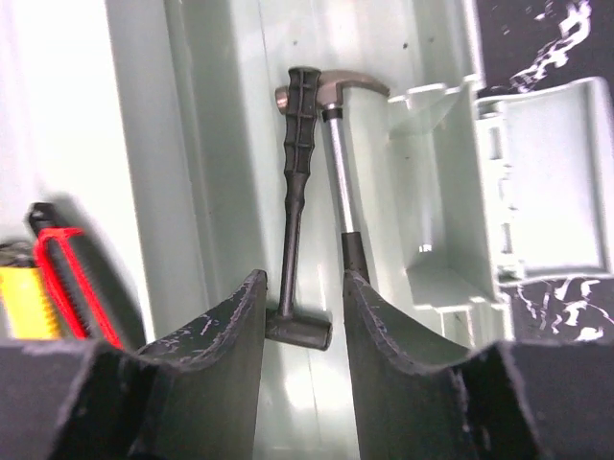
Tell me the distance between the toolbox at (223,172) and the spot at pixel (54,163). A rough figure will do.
0.13 m

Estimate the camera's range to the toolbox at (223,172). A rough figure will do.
0.31 m

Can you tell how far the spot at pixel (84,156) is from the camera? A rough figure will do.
0.19 m

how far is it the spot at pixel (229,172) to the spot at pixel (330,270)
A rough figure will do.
0.11 m

